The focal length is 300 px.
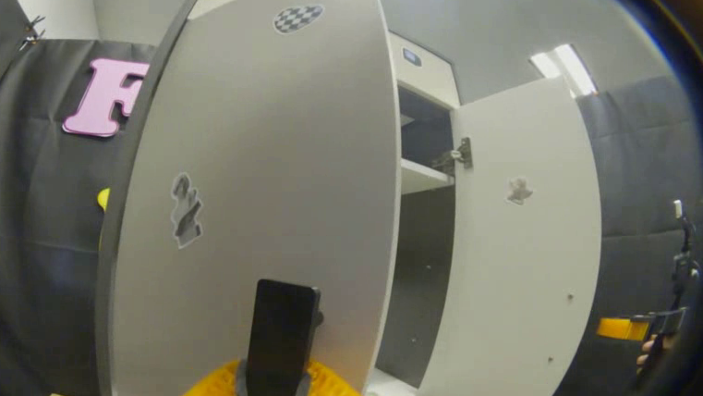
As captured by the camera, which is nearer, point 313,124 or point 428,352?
point 313,124

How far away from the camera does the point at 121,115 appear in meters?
0.602

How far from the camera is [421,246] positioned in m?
0.444

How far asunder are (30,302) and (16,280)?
6.7cm

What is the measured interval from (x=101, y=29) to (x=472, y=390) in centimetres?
164.5

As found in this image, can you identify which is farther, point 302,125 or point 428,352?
point 428,352

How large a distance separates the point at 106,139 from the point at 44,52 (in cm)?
50.7

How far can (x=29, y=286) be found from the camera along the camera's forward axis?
1.055 ft

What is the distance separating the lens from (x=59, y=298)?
1.221ft

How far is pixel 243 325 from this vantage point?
4.90 inches

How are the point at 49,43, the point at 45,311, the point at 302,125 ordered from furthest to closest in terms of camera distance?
the point at 49,43 > the point at 45,311 > the point at 302,125

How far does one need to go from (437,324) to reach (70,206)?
807 millimetres

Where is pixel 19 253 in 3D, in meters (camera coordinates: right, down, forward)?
(-0.713, 0.129, 0.324)

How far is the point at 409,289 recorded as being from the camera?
439 mm

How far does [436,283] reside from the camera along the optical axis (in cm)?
42.2

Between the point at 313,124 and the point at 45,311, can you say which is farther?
the point at 45,311

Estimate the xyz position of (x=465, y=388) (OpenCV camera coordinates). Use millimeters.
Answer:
(228, 349, 384)

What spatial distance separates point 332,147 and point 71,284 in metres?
0.699

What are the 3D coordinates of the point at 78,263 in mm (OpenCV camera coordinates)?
(-601, 164, 436)

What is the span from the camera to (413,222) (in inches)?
18.20

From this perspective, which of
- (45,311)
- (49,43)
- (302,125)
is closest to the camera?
(302,125)

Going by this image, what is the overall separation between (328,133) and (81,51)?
1.020 m

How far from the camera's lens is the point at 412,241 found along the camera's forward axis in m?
0.454
